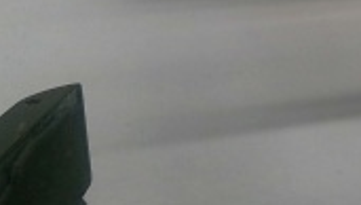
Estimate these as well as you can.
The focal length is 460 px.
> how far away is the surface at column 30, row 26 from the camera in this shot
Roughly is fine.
19 centimeters
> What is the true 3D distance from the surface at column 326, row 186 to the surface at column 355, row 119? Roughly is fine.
3 centimeters
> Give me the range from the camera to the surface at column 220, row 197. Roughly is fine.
15 centimeters
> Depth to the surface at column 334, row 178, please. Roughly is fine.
15 centimeters
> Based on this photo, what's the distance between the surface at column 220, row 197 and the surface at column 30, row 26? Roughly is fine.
10 centimeters
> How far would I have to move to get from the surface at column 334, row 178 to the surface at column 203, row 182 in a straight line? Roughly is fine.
4 centimeters
